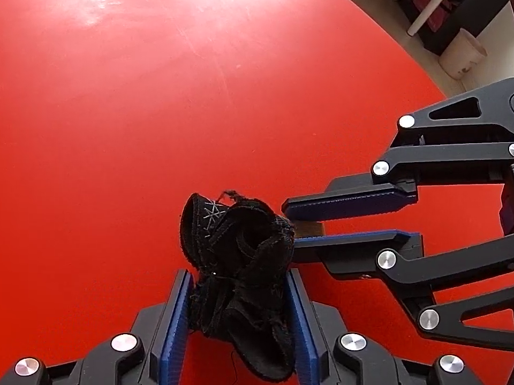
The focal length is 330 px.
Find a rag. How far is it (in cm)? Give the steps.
Pixel: (240, 266)
Edges: (194, 286), (285, 286)
Span in the image = 285 - 194 = 91 px
True span ≈ 3.0 cm
Distance from the camera = focal length · true span / span in the image = 330 · 3.0 / 91 = 10.9 cm
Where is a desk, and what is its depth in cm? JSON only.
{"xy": [31, 116], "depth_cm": 14.2}
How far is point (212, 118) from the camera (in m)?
0.17
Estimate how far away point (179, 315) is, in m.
0.09
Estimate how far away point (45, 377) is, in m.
0.06
